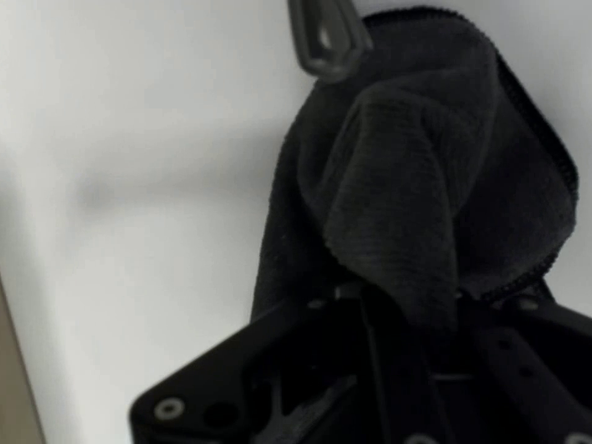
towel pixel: (394, 203)
